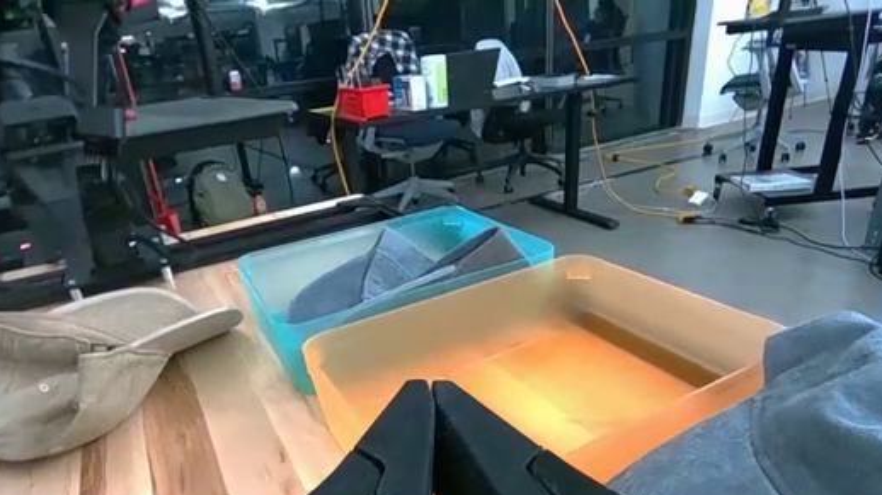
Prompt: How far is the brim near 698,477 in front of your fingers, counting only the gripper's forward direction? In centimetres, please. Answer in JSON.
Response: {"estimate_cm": 10.9}

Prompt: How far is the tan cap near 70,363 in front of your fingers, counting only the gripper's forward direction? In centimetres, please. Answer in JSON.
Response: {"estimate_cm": 29.5}

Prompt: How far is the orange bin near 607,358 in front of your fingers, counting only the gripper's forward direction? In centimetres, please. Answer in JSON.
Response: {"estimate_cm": 30.5}

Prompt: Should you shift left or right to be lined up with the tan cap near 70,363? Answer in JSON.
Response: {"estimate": "left"}

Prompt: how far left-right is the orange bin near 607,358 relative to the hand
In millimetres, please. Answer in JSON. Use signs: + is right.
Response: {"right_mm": 168}

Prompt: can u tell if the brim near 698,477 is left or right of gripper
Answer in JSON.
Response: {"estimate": "right"}

